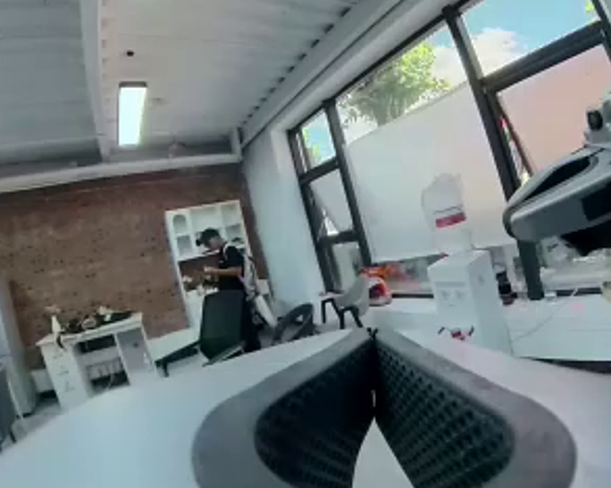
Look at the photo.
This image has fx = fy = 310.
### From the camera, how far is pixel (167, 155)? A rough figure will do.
approx. 476 centimetres

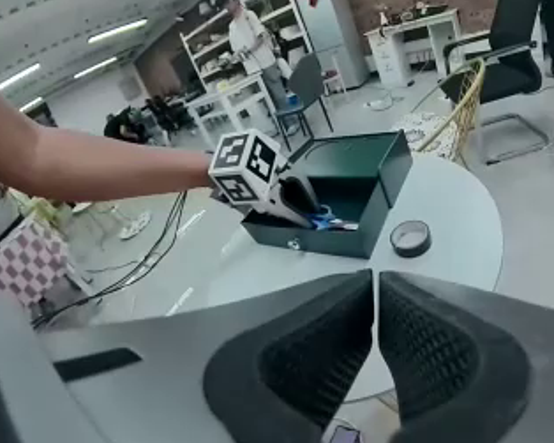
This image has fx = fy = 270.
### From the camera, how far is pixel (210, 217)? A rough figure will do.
approx. 261 centimetres

